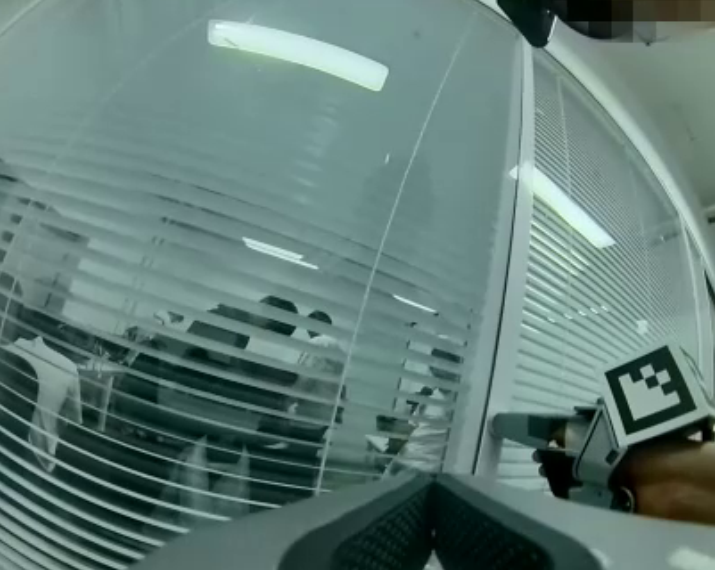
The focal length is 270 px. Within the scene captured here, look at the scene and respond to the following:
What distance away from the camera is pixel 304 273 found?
28.2 centimetres

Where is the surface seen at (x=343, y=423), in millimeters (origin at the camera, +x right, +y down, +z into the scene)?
(-19, 133, 246)

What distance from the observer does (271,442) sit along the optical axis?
0.227 m

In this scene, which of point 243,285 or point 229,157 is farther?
point 229,157

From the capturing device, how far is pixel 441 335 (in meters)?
0.298

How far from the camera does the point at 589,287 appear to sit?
0.400m

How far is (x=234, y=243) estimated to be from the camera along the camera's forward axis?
0.275 metres

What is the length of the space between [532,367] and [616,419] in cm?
23.4

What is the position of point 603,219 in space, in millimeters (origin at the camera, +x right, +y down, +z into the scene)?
(567, -194, 482)

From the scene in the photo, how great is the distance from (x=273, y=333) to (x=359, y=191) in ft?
0.610

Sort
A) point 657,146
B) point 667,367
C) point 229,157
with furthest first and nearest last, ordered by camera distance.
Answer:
point 657,146 → point 229,157 → point 667,367

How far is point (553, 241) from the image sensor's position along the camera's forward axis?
402 mm

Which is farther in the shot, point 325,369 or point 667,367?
point 325,369

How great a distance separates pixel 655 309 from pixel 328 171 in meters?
0.884

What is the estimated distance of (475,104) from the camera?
0.441 m

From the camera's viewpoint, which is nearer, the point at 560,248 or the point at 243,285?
the point at 243,285

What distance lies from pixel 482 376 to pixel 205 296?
0.304 m

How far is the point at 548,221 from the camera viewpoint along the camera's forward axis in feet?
1.351

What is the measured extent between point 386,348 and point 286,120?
0.300 m

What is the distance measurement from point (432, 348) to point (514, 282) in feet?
0.469

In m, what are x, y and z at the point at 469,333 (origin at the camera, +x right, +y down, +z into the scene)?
(0.136, 0.058, 0.306)

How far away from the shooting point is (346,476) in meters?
0.229

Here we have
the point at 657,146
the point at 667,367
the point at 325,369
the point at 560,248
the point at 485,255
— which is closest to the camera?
the point at 667,367
